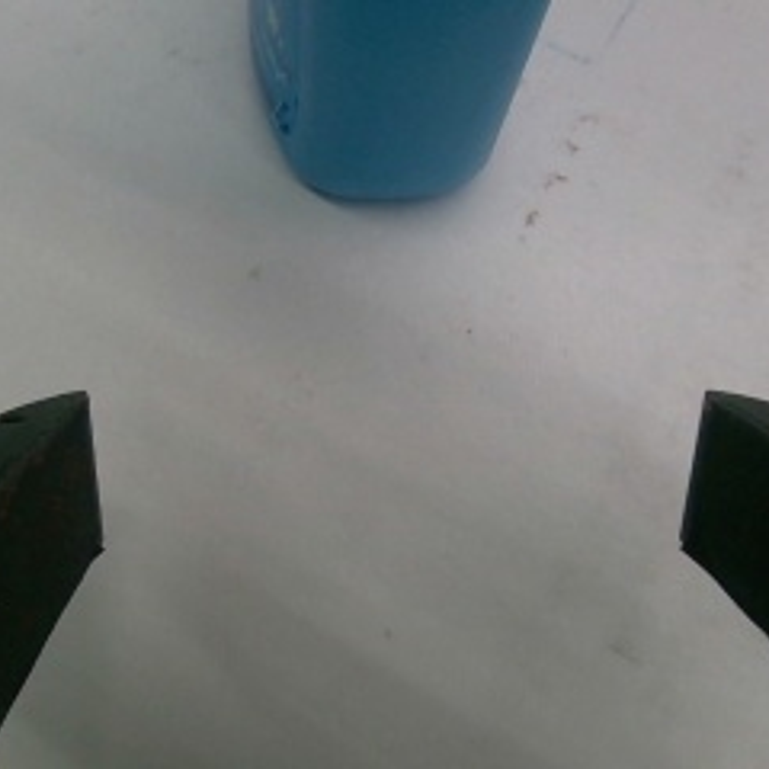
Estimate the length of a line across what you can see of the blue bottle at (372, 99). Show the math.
Physical size ~ 4.4 cm
Edge pixels: (267, 99), (511, 99)
Apparent size = 511 - 267 = 244 px
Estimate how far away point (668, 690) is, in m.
0.113
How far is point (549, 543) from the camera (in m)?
0.120
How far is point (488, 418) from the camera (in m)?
0.127
